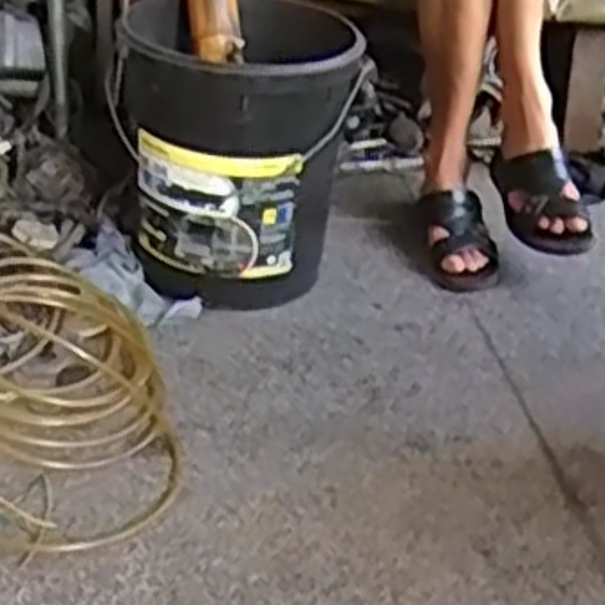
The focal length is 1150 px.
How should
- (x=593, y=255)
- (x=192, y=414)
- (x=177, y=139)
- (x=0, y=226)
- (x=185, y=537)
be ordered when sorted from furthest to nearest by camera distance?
(x=593, y=255) → (x=0, y=226) → (x=177, y=139) → (x=192, y=414) → (x=185, y=537)

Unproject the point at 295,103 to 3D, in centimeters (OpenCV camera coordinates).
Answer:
(-0.9, -25.6, 149.1)

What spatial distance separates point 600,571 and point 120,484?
1.657 feet

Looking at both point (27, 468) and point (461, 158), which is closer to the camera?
point (27, 468)

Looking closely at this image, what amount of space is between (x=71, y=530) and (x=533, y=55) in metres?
1.10

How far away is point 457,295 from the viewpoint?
169.9 cm

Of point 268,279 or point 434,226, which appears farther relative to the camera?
point 434,226

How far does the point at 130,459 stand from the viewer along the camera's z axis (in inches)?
49.53

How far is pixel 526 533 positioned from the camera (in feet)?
3.97

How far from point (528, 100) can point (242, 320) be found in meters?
0.60

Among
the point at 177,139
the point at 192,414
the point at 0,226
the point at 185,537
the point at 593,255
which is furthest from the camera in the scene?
the point at 593,255

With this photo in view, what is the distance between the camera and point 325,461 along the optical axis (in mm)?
1300

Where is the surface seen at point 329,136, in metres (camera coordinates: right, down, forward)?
(0.036, -0.222, 1.548)

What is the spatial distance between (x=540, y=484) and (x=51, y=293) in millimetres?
665

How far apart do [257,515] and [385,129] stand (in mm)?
1102

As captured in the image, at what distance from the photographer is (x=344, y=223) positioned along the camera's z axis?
73.20 inches

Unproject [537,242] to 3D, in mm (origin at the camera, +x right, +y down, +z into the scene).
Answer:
(357, -90, 1751)

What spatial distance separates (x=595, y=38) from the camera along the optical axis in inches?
83.05

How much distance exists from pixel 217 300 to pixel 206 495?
1.353ft

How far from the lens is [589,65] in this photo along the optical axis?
6.976 feet

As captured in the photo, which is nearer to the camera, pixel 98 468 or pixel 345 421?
pixel 98 468

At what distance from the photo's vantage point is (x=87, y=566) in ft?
3.65

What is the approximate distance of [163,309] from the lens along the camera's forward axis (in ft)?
5.09
